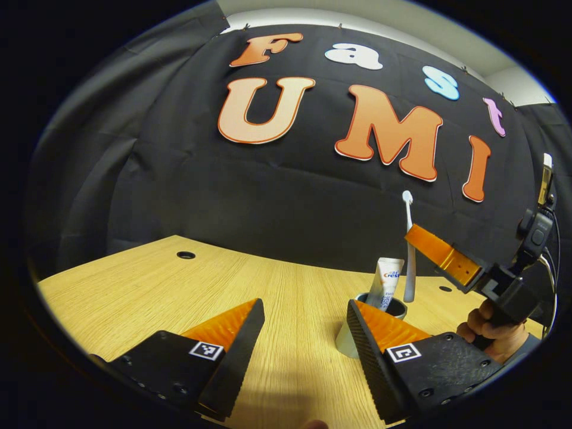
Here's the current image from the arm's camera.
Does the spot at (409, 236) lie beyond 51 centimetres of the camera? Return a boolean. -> false
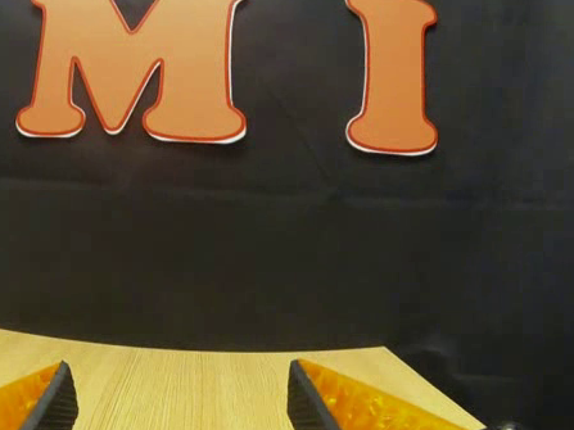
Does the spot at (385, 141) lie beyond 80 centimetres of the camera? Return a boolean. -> false
